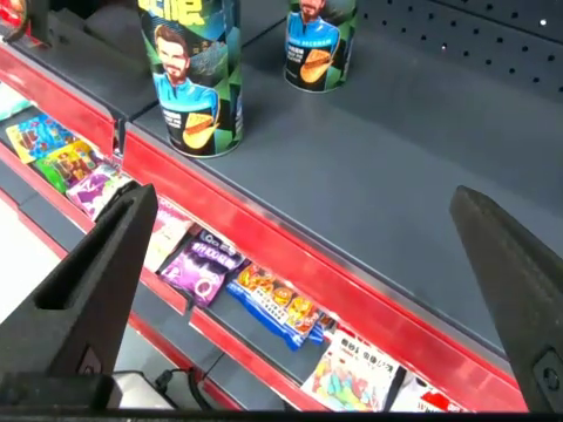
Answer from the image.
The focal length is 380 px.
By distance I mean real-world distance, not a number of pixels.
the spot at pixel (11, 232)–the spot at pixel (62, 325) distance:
1.509m
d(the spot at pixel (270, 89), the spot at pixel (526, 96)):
0.263m
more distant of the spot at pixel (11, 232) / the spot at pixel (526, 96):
The spot at pixel (11, 232)
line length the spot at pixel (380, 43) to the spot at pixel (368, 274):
0.304m
